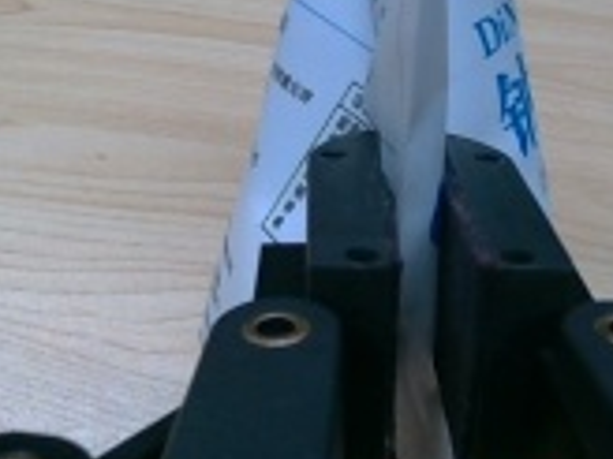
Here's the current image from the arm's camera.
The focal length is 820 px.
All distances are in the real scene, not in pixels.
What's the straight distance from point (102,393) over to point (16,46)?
approx 5.7 inches
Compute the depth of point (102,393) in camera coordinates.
Looks like 7.7 inches.
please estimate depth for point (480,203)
About 3.4 inches from the camera.
